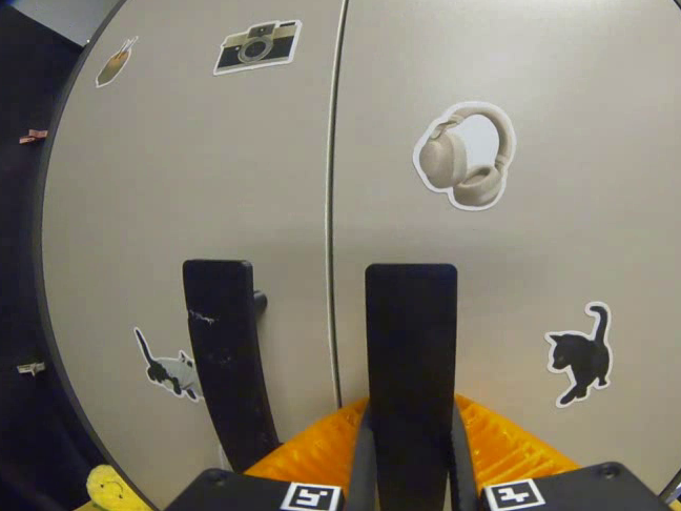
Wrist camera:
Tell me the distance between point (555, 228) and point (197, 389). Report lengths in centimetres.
21.3
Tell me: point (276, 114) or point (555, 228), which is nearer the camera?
point (555, 228)
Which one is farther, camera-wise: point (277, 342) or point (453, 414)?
point (277, 342)
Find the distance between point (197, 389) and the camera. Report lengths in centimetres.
17.3
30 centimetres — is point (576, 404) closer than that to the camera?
Yes.
